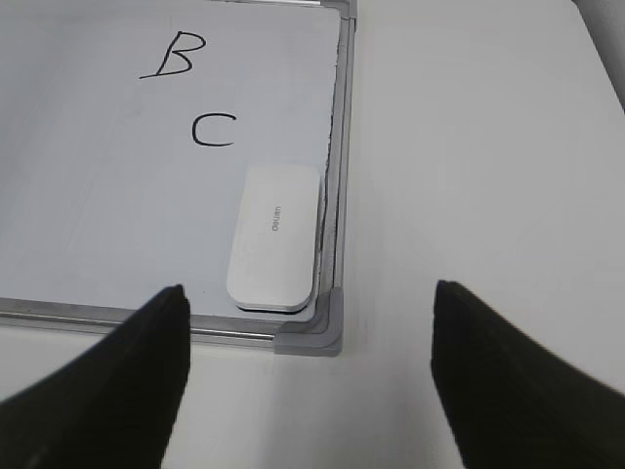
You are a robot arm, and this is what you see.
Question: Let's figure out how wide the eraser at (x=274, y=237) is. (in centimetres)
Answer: Somewhere near 6.3 centimetres.

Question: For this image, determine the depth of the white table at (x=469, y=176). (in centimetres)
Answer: Maybe 43.6 centimetres.

